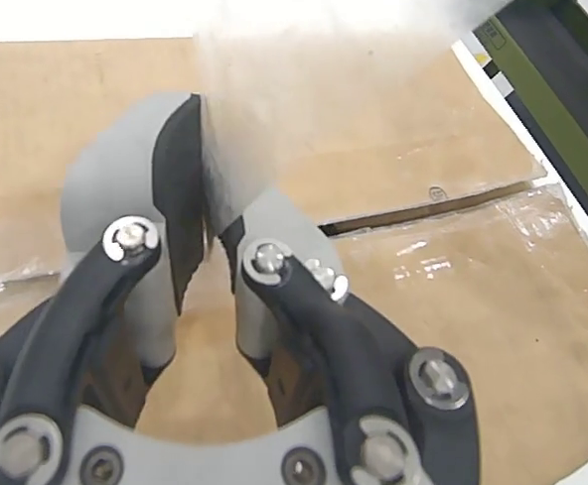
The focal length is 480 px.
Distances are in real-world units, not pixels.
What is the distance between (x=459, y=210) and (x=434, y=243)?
31 mm

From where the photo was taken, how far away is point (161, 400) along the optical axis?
0.17 metres

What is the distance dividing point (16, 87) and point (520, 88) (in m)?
1.00

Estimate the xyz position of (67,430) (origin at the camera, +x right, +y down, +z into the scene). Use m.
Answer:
(-0.031, 0.026, 0.067)

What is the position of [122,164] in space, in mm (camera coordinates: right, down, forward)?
(-37, -17, 100)

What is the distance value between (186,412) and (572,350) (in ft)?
0.60

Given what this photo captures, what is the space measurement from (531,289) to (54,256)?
22.3 centimetres

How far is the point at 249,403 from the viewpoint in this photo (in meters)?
0.18

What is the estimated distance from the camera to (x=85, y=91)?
20.5 cm

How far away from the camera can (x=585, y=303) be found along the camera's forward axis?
26.7cm

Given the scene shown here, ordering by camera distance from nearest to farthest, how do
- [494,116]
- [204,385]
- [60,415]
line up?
[60,415] → [204,385] → [494,116]

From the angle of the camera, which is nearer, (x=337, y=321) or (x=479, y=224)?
(x=337, y=321)

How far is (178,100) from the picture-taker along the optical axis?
0.376ft

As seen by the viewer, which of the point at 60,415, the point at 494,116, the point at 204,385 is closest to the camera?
the point at 60,415

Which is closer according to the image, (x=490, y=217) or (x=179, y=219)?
(x=179, y=219)

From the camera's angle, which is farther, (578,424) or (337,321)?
(578,424)

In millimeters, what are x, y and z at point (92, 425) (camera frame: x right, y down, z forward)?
(-28, 26, 69)

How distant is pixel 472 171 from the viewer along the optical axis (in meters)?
0.28

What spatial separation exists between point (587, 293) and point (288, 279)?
0.23m

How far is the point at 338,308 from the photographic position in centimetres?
8.9

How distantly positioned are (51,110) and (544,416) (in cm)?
25.1

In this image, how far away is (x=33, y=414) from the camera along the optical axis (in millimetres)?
67

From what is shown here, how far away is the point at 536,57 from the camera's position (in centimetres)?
103.4
